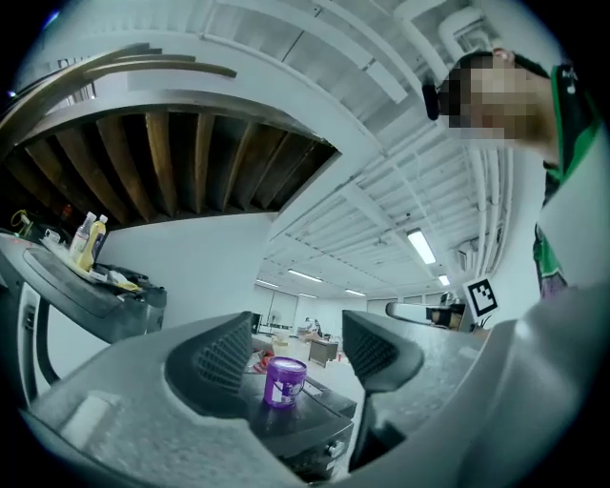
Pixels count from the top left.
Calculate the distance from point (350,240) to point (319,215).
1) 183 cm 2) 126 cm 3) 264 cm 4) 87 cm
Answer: 4
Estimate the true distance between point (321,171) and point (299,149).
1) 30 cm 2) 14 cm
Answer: 1
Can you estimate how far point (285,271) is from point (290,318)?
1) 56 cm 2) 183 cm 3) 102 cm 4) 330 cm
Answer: 4
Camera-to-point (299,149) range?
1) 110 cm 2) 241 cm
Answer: 1
